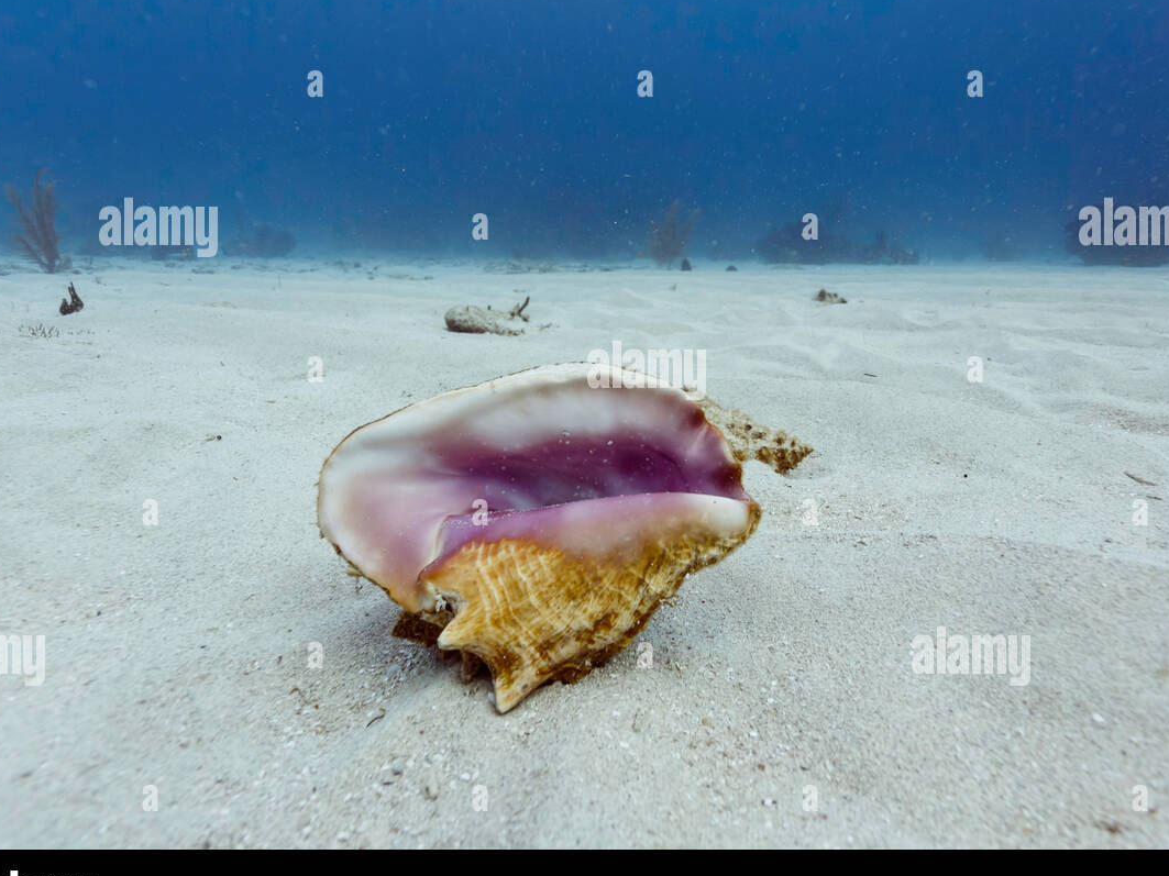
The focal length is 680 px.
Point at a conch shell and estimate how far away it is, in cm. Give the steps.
Location: (538, 513)
Edge pixels: (328, 539), (808, 448)
Span in the image = √((808 − 328)² + (539 − 448)²) = 489 px
Physical span ≈ 21.0 cm
Depth = focal length × physical span / span in the image = 680 × 21.0 / 489 = 29.2 cm
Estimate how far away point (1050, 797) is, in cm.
23.4
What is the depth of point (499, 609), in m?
0.263
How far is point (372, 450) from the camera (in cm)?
30.6
